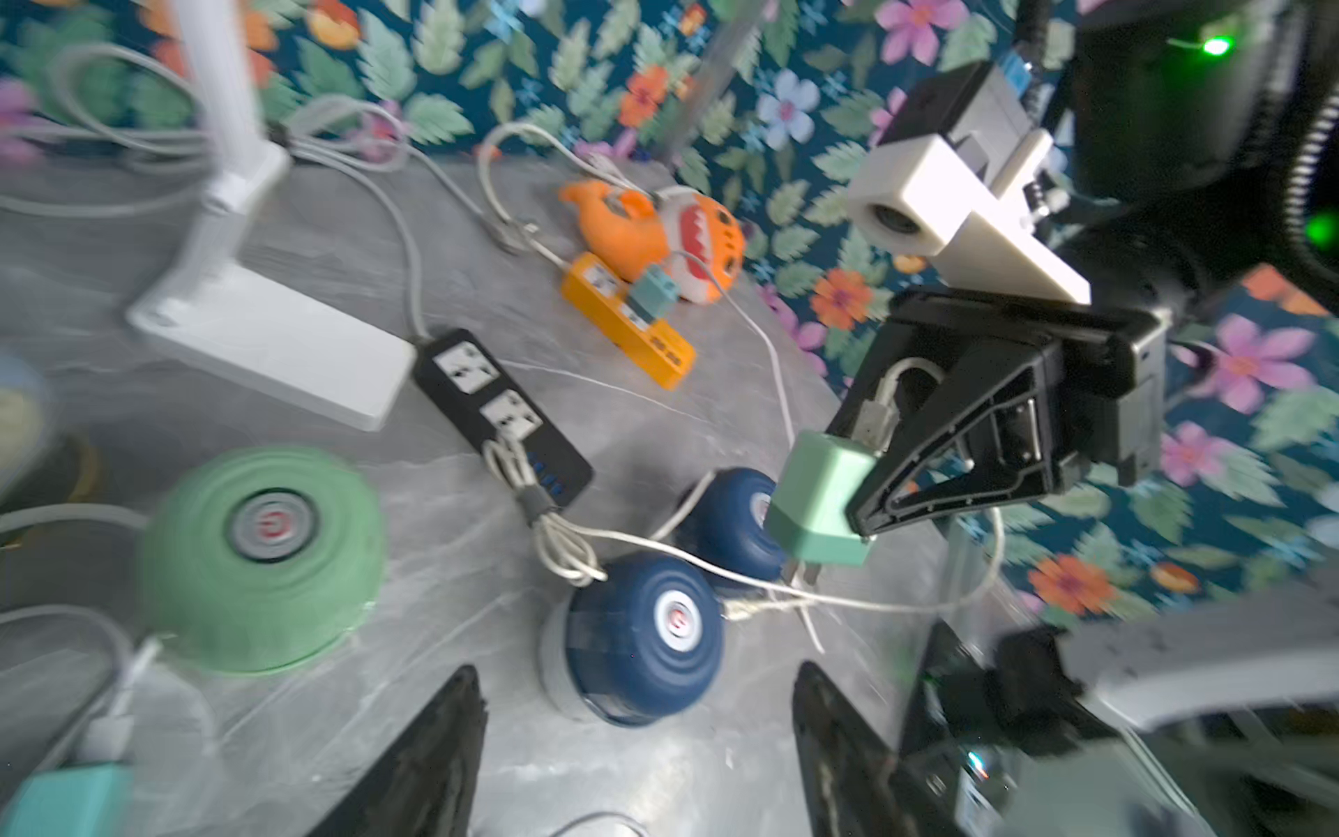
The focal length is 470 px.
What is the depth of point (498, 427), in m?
0.355
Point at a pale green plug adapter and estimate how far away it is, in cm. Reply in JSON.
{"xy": [821, 508], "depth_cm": 17.1}
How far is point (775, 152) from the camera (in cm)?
71.3
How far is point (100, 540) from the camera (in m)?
0.238
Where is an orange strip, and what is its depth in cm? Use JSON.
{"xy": [626, 330], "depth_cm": 49.6}
